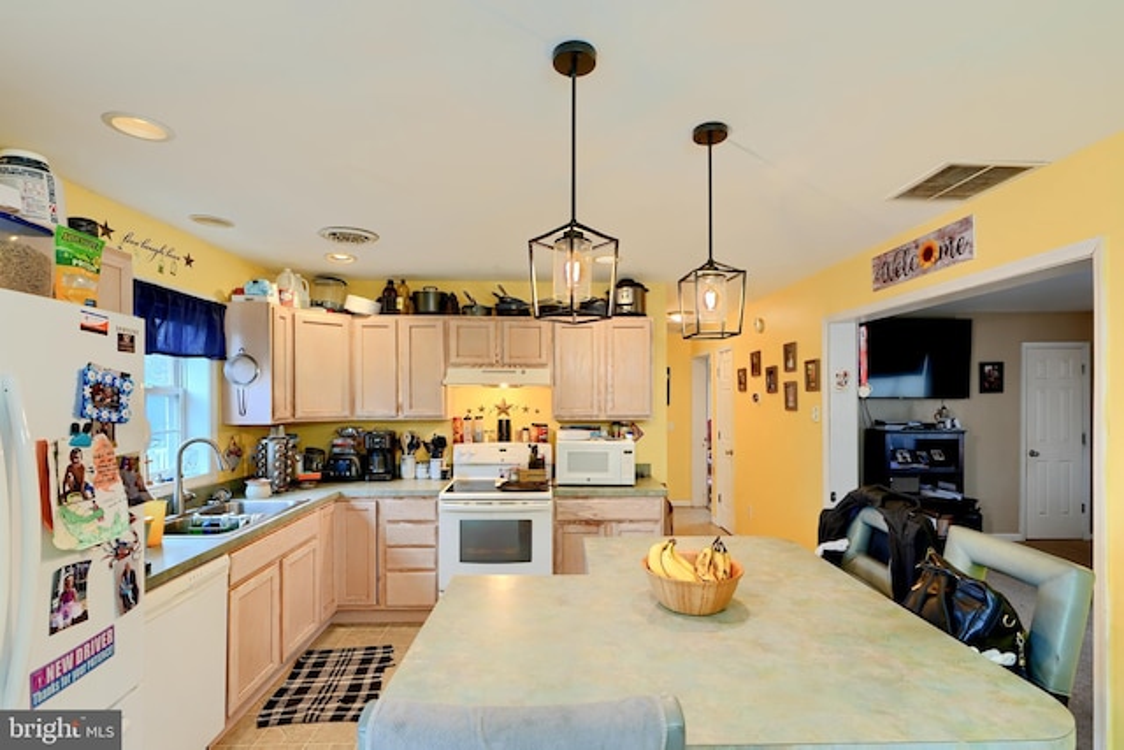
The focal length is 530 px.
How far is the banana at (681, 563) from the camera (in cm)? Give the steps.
Edge pixels: (666, 540), (698, 581)
Physical size: about 14.5 cm
Apparent size = sqrt((698 - 666)^2 + (581 - 540)^2) = 52 px
Distance from the camera = focal length * physical size / apparent size = 530 * 14.5 / 52 = 147.8 cm
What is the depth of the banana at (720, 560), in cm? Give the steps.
Edge pixels: (718, 536), (724, 579)
Physical size: about 12.0 cm
Apparent size = sqrt((724 - 718)^2 + (579 - 536)^2) = 43 px
Distance from the camera = focal length * physical size / apparent size = 530 * 12.0 / 43 = 147.9 cm
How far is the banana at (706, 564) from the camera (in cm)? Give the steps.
Edge pixels: (704, 547), (708, 581)
Physical size: about 9.3 cm
Apparent size = sqrt((708 - 704)^2 + (581 - 547)^2) = 34 px
Distance from the camera = focal length * physical size / apparent size = 530 * 9.3 / 34 = 145.0 cm
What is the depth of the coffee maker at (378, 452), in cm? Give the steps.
Edge pixels: (381, 430), (381, 480)
Physical size: about 36.9 cm
Apparent size = 480 - 430 = 50 px
Distance from the camera = focal length * physical size / apparent size = 530 * 36.9 / 50 = 391.1 cm
